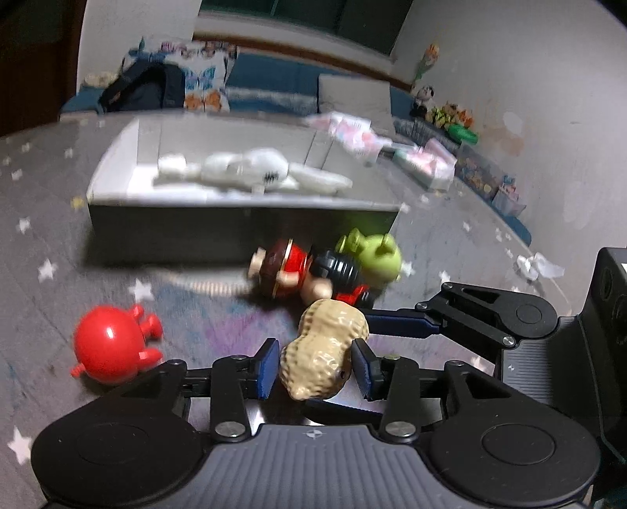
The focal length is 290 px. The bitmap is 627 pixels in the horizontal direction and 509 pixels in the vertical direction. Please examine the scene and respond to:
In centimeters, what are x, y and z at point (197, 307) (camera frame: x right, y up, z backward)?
(-9.3, -2.5, -21.6)

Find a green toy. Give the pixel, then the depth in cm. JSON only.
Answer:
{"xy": [372, 254], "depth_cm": 26.0}

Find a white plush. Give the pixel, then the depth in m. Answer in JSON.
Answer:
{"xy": [250, 170], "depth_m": 0.311}

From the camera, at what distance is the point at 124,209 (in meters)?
0.176

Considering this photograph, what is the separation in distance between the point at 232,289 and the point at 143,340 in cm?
9.5

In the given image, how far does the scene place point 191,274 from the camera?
235 millimetres

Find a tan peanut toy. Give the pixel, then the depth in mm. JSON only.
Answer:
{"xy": [323, 348], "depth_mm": 155}

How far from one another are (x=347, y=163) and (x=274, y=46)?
2.123 metres

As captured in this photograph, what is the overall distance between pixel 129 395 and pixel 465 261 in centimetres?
43.2

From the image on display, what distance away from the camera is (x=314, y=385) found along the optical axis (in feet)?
0.481

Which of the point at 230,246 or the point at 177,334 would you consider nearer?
the point at 177,334

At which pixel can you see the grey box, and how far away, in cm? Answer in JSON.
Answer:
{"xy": [243, 231], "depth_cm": 23.0}

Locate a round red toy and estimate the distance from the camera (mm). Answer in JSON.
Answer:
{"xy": [111, 348], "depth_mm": 129}

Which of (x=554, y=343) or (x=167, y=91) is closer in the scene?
(x=554, y=343)

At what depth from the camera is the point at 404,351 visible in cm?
25.0

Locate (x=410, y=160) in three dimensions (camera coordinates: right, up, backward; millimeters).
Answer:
(199, 243, -559)

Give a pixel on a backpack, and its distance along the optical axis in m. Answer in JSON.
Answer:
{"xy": [141, 88], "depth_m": 0.884}

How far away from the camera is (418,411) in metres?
0.068

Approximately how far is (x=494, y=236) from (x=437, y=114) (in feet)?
6.942

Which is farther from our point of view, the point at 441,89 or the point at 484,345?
the point at 441,89

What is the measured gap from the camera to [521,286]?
1.352 feet

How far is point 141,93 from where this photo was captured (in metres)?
0.898

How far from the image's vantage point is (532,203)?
163.2 cm
